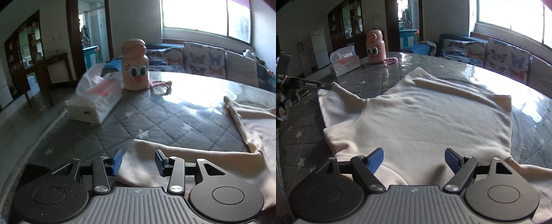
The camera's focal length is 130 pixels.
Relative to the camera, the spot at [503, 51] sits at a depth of 113.5 cm.
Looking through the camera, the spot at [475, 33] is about 150.7 cm away.
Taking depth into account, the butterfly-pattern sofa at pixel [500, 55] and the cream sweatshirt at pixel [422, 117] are 162.1 cm apart.
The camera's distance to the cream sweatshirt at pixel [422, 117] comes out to 23.4 cm.
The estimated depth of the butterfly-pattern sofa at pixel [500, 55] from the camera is 117.7 cm.
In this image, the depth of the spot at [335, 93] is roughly 29.2 cm.
